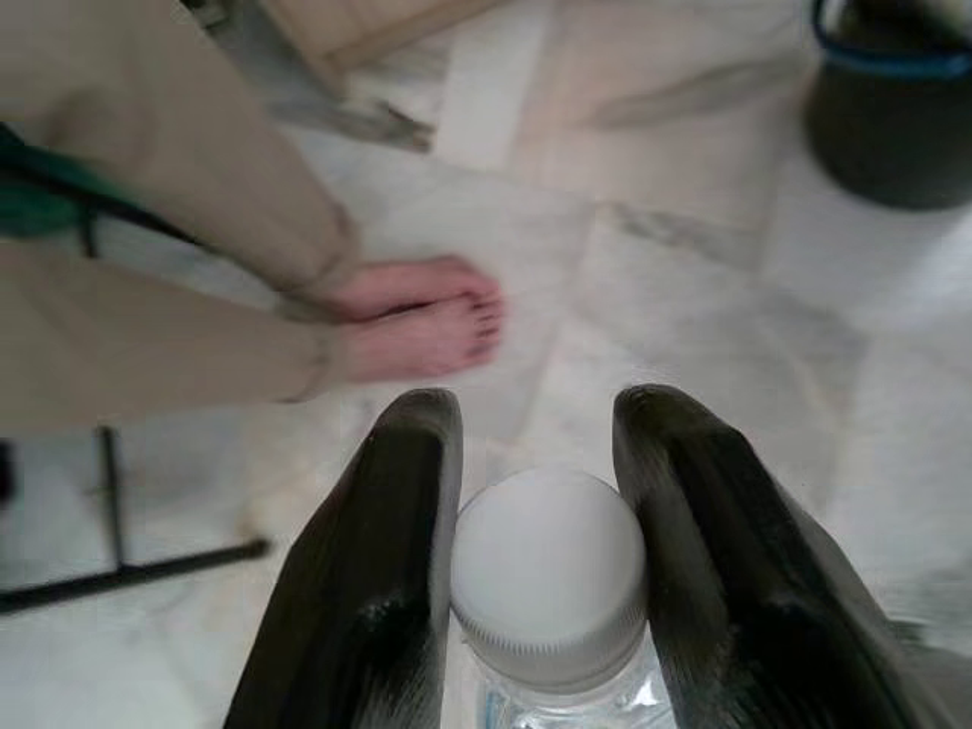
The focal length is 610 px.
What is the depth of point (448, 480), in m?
0.080
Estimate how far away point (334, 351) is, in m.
0.642
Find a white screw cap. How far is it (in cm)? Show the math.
Location: (549, 576)
Endpoints: (549, 468), (549, 690)
Apparent size = 690 - 468 = 222 px
True size ~ 2.9 cm
Depth = focal length * true size / apparent size = 610 * 2.9 / 222 = 8.0 cm
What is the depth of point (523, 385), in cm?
72.1
